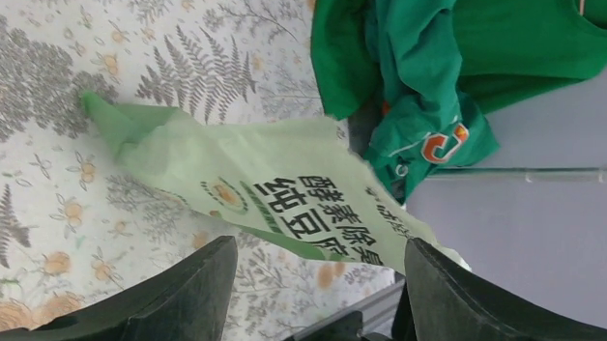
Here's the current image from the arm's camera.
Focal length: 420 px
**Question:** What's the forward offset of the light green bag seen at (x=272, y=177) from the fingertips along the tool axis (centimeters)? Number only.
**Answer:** 7.5

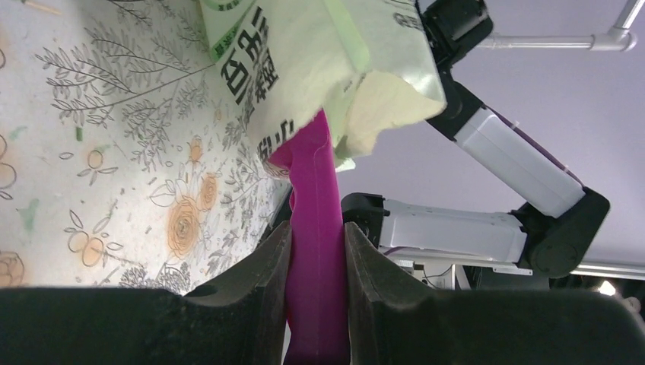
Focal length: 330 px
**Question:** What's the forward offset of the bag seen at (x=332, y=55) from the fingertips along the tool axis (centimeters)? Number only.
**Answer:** 6.1

